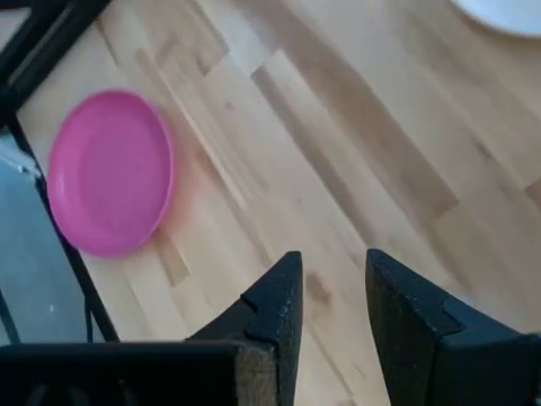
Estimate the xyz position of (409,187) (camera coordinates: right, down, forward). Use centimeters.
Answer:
(12.5, -1.4, 32.0)

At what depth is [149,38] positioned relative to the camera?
458 mm

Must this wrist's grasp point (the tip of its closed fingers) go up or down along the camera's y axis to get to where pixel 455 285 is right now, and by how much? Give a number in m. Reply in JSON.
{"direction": "down", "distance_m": 0.052}

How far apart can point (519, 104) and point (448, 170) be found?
0.252ft

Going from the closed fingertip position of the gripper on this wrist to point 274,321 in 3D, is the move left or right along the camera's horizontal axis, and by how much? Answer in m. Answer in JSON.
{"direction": "left", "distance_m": 0.019}

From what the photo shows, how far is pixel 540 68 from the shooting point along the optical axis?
27.9cm

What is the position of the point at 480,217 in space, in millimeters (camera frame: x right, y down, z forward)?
(177, 12, 294)

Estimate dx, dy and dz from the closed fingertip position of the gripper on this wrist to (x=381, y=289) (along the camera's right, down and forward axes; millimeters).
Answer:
(7, 2, -22)

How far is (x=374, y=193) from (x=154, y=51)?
317mm

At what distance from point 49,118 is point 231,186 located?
0.31 m

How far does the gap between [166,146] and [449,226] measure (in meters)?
0.31

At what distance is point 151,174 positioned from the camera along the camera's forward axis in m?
0.44

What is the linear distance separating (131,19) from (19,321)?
1.95 m

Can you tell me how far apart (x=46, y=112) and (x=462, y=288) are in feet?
1.86

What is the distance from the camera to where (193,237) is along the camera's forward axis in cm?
41.8

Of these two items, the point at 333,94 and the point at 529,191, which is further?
the point at 333,94

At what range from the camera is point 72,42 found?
510 millimetres

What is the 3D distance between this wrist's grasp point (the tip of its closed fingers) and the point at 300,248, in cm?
25.6

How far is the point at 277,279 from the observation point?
0.08 m

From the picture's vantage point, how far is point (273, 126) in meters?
0.38

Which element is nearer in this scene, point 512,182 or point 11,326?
point 512,182

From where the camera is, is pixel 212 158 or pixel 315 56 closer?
pixel 315 56

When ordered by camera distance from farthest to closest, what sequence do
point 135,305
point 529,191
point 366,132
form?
1. point 135,305
2. point 366,132
3. point 529,191

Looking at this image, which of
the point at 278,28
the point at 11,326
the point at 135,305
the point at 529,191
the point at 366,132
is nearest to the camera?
the point at 529,191

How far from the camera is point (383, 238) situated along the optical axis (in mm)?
328

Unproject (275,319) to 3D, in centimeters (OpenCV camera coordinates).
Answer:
(0.1, 2.1, 6.5)

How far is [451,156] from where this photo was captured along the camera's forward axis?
0.31 m
